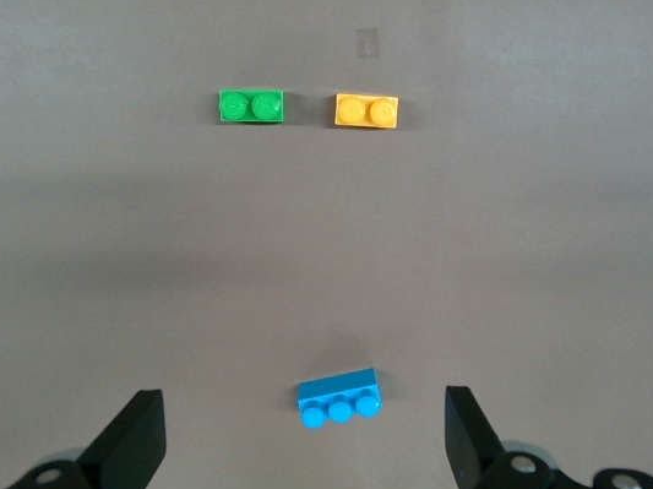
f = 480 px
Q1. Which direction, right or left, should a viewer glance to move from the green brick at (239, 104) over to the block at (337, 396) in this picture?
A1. Right.

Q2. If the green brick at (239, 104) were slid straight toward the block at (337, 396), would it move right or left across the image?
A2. Right.

